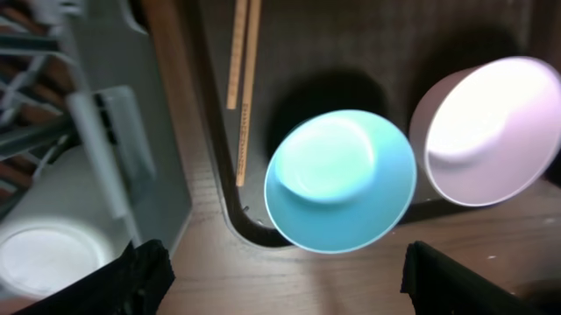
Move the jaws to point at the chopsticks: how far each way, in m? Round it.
Left by 0.03 metres and up by 0.03 metres.
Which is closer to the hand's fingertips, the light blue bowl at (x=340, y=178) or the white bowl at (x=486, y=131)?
The light blue bowl.
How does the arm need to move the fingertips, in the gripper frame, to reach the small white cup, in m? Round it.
Left by 0.12 metres, down by 0.04 metres and forward by 0.04 metres.
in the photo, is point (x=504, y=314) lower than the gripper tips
Yes.
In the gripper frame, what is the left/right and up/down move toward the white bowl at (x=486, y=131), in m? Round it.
Right by 0.19 metres and down by 0.02 metres.
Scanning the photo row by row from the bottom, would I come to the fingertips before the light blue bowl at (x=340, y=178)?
Yes.
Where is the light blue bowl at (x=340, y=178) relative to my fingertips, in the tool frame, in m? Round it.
Right by 0.05 metres, down by 0.06 metres and forward by 0.16 metres.
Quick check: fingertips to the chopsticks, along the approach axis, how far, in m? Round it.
0.16 metres.
